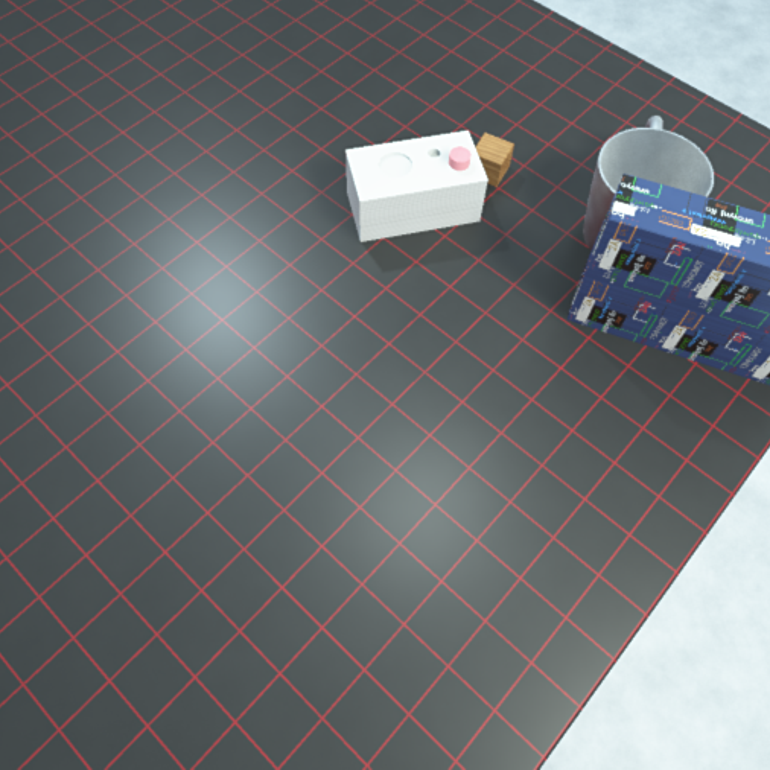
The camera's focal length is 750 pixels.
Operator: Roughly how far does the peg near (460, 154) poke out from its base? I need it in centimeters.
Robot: 1 cm
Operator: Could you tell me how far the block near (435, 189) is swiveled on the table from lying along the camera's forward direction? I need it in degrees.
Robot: 75°
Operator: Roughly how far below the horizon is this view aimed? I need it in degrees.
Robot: 62°
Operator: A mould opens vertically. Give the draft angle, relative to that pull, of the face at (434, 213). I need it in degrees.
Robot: 0°
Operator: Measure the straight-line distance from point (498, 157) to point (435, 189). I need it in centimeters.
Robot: 8 cm
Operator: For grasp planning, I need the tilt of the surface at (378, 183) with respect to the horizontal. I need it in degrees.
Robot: 1°
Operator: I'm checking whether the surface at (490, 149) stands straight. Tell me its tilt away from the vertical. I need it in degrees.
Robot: 89°
